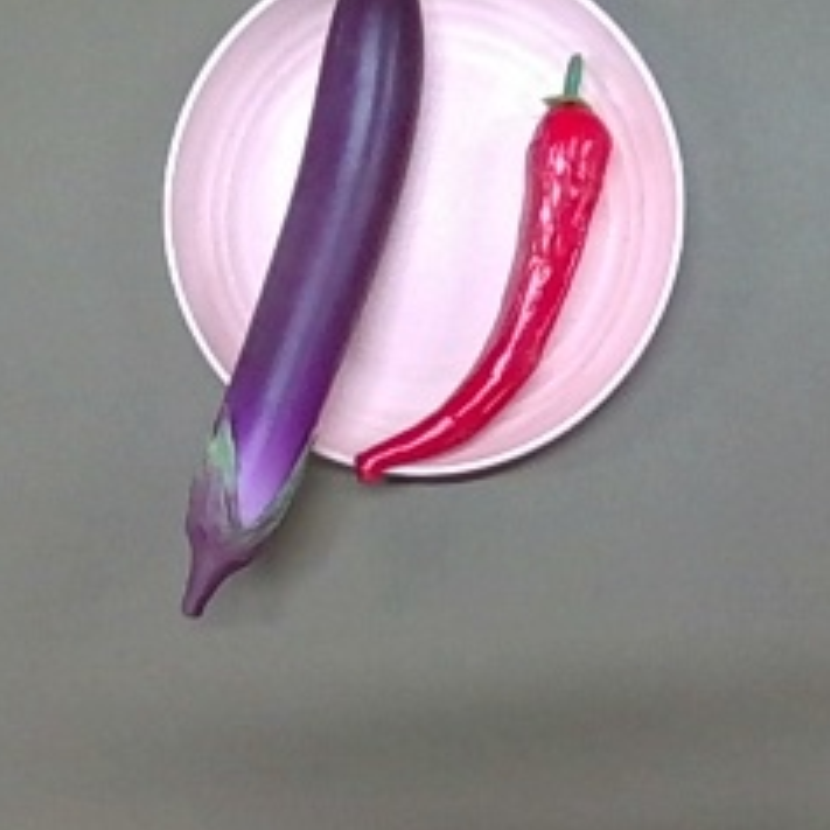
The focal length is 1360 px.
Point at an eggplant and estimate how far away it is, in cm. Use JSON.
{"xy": [358, 145], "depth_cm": 49.2}
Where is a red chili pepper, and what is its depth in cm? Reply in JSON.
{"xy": [569, 155], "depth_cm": 49.7}
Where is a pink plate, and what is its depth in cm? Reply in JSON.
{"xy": [506, 22], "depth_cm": 51.7}
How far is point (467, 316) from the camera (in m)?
0.534
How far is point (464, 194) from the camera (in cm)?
52.9
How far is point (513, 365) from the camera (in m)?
0.514
